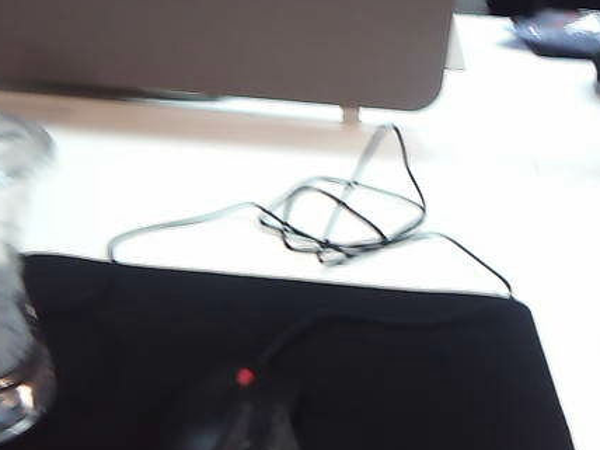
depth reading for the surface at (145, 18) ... 712 mm
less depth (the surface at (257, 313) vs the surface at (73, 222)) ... the surface at (257, 313)
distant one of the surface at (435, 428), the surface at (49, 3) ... the surface at (49, 3)
